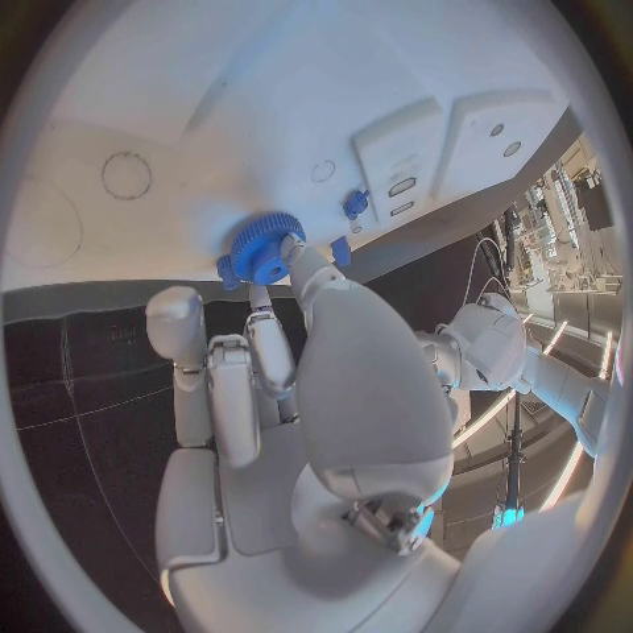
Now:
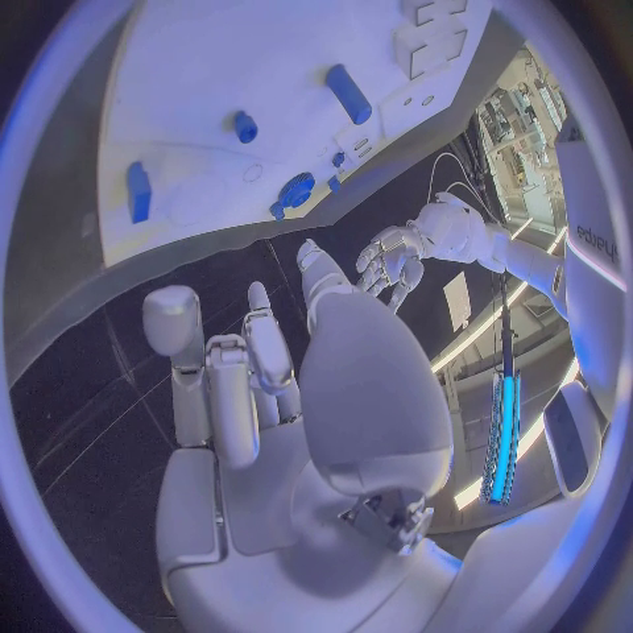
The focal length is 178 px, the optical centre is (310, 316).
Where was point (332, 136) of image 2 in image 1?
[352, 137]
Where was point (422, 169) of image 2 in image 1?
[444, 257]
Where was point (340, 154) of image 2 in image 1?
[361, 195]
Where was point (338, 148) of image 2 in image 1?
[359, 176]
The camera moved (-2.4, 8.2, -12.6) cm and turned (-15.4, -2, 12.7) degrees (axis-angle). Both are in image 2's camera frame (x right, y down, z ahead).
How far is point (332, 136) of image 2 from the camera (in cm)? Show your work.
Match in image 1: (352, 137)
Lens distortion: too large to triangulate
Estimated depth ~ 17.5 cm
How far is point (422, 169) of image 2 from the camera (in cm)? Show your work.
Match in image 1: (444, 257)
Lens distortion: too large to triangulate
Estimated depth ~ 57.2 cm
